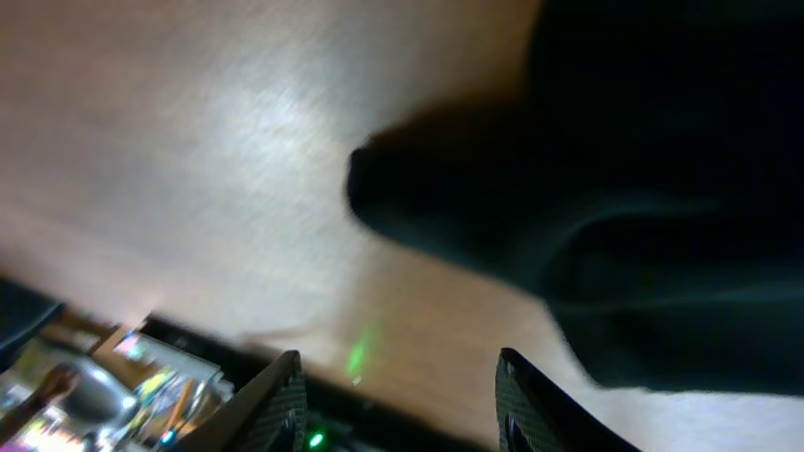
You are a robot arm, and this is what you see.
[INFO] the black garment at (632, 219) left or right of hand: right
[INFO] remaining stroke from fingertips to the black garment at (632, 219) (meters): 0.02
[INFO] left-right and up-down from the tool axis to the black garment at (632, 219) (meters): 0.06 right, 0.03 up
